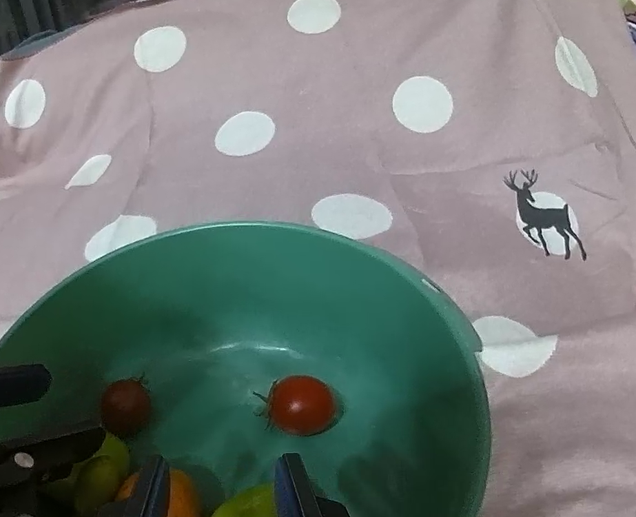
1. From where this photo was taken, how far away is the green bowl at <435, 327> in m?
0.165
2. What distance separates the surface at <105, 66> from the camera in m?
0.477
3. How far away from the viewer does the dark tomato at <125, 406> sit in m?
0.191
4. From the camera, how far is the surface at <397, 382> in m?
0.190
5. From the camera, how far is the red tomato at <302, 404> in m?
0.191
